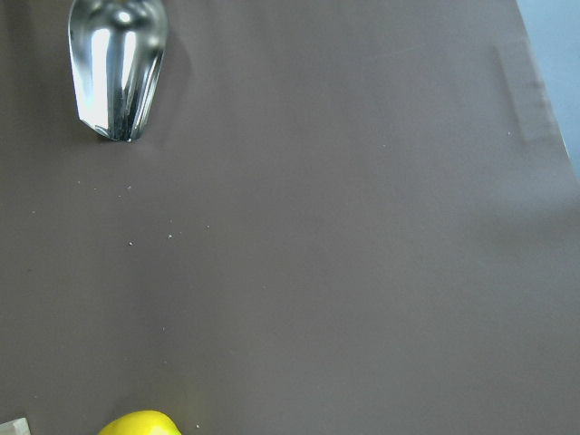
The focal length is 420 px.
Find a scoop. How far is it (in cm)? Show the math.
Pixel: (118, 36)
Edges: (72, 70), (159, 70)
Size in pixels = 159 - 72 = 87 px
True size: about 8.1 cm
Depth = focal length * true size / size in pixels = 420 * 8.1 / 87 = 39.1 cm
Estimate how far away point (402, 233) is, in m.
0.384
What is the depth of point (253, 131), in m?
0.406
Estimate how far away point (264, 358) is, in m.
0.383
